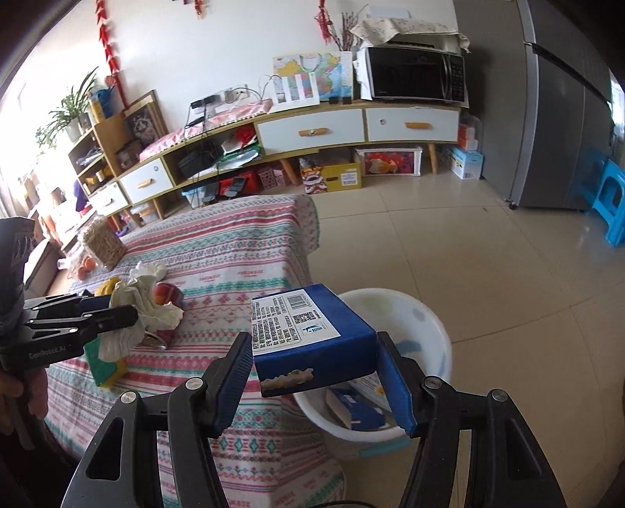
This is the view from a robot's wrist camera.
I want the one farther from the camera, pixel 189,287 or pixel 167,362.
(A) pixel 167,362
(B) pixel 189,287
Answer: B
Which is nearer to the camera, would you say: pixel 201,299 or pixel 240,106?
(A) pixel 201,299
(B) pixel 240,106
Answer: A
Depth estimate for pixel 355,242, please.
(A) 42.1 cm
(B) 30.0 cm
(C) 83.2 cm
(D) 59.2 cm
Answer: C
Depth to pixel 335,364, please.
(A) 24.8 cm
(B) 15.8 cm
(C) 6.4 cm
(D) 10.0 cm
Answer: D
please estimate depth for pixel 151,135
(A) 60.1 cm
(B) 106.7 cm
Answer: B
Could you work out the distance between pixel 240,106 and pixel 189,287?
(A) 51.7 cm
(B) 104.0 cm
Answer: B
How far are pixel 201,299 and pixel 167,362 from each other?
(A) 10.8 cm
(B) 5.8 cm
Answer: A
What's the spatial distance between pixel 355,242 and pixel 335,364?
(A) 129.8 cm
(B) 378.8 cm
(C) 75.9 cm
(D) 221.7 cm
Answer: C
